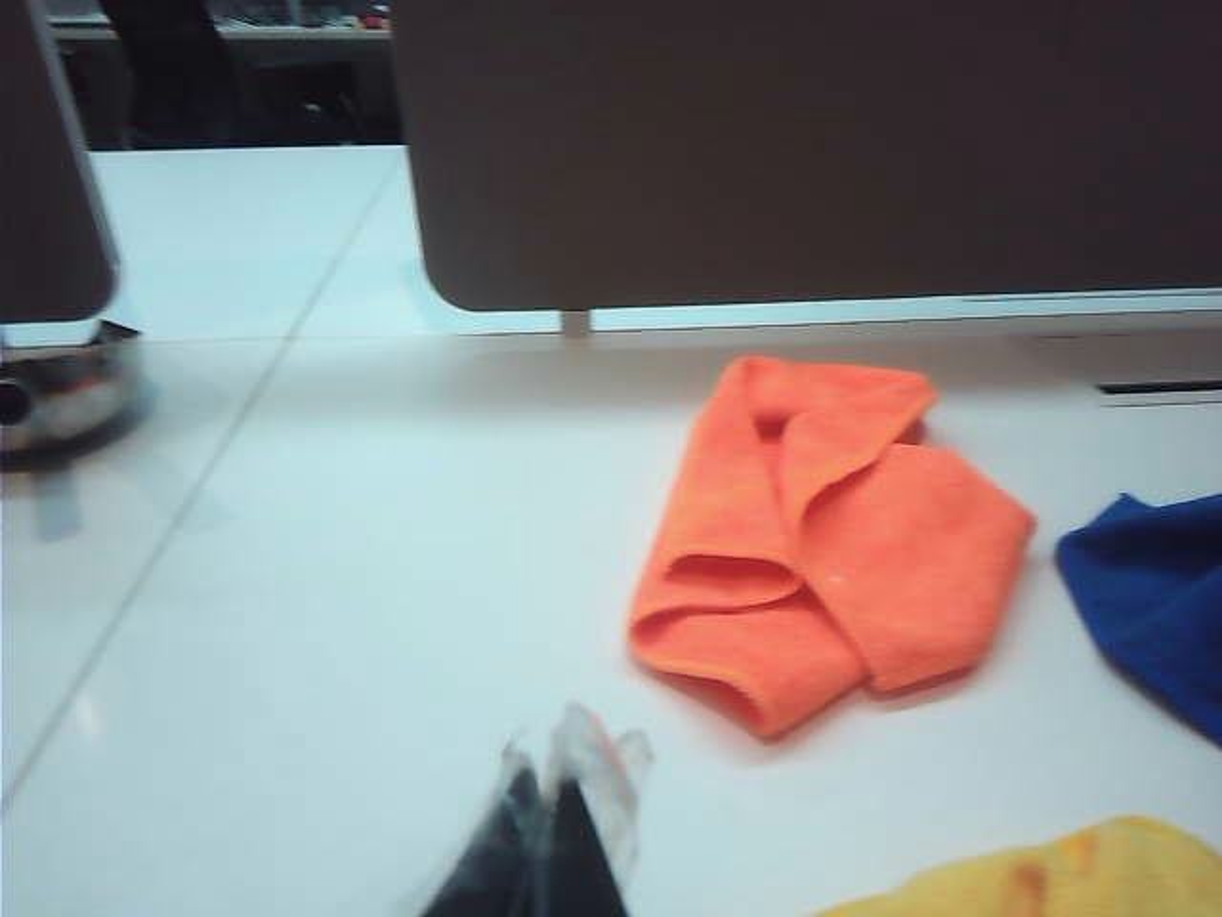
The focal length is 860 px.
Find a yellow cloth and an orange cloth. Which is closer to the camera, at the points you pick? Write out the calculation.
Yellow cloth: pixel (1127, 868), depth ≈ 21.6 cm
Orange cloth: pixel (833, 554), depth ≈ 36.6 cm
Compare the depths: 21.6 < 36.6
Answer: yellow cloth
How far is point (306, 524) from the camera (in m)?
0.412
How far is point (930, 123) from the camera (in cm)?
56.3
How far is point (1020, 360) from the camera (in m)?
0.579
